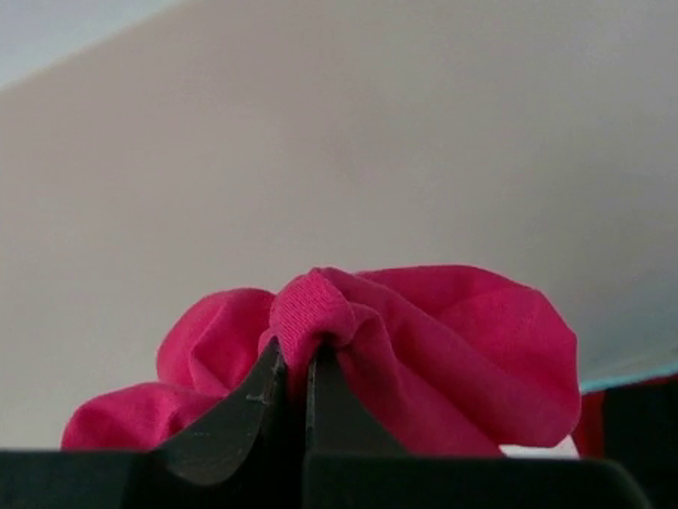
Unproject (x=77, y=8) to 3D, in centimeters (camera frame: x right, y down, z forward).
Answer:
(-18.1, -17.0, 40.1)

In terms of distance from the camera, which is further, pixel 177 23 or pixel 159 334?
pixel 159 334

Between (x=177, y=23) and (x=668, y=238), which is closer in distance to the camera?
(x=177, y=23)

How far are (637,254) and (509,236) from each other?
144mm

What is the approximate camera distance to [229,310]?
5.95 inches

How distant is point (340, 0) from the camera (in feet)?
1.367

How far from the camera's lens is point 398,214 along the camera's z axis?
52.6 centimetres

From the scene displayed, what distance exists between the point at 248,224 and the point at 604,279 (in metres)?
0.370

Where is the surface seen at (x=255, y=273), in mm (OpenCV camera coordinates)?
(-78, 18, 545)

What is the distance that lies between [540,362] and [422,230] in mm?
367

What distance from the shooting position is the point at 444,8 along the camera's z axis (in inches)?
16.84

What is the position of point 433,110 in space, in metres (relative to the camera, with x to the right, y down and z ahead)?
(0.076, -0.115, 0.473)

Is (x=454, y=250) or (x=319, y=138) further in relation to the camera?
(x=454, y=250)

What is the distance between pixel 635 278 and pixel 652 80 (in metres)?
0.219

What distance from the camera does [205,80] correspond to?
1.434ft

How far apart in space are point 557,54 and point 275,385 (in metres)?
0.432

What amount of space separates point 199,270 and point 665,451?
1.449 feet

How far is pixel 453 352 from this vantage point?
162 millimetres

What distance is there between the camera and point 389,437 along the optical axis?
0.282 ft

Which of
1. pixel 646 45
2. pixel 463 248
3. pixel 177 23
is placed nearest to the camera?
pixel 177 23

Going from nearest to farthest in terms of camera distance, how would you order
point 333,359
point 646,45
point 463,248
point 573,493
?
point 573,493 < point 333,359 < point 646,45 < point 463,248

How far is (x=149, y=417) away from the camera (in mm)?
138

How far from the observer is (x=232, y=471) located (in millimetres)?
67
